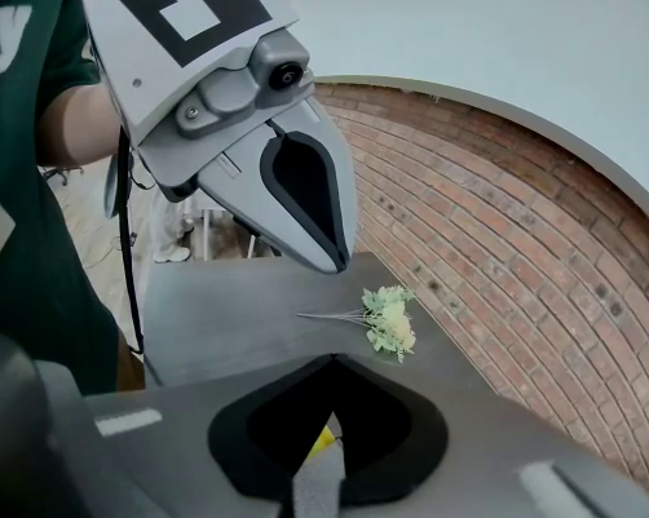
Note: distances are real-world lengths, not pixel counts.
From the spot at 230,297 to the spot at 244,145 it is 0.418 m.
Between the spot at 428,230 and the spot at 411,178, the distance is 0.223 m.
In this photo, of the spot at 511,199 and the spot at 411,178, the one closer to the camera is the spot at 511,199.
Between the spot at 428,230 and the spot at 244,145, the one that lies farther from the camera is the spot at 428,230.
From the viewpoint, the spot at 451,259 is farther than the spot at 230,297 by approximately 0.148 m.
Measured from the camera, the spot at 212,145 is 0.104 m away.
